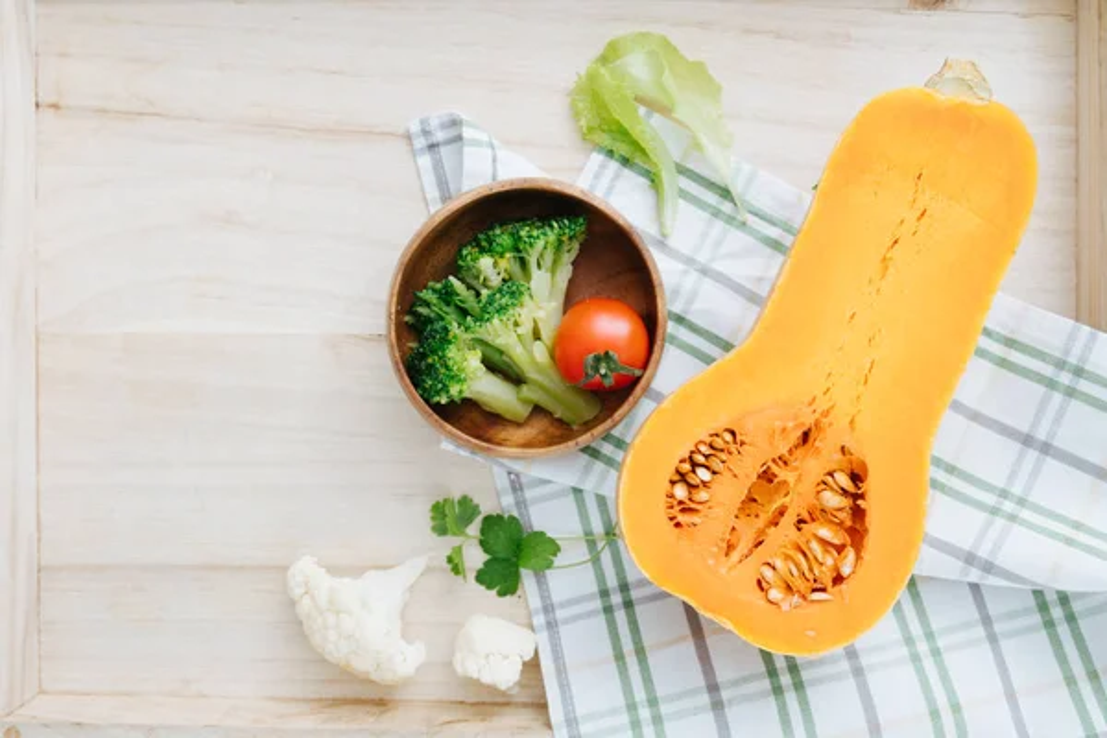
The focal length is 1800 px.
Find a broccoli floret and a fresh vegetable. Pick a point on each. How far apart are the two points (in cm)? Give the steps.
Broccoli floret: at (528, 353), depth: about 74.0 cm
Fresh vegetable: at (840, 379), depth: about 68.5 cm
Gap across the image: about 12.0 cm
Depth gap = 74.0 - 68.5 = 5.5 cm
Distance = sqrt(gap across the image^2 + depth gap^2) = sqrt(12.0^2 + 5.5^2) = 13.2 cm
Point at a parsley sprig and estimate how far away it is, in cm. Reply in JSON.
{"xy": [500, 545], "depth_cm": 75.0}
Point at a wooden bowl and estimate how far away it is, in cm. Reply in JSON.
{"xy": [591, 277], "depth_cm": 75.8}
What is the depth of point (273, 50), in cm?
77.2
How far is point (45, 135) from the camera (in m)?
0.776
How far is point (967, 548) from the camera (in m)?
0.756
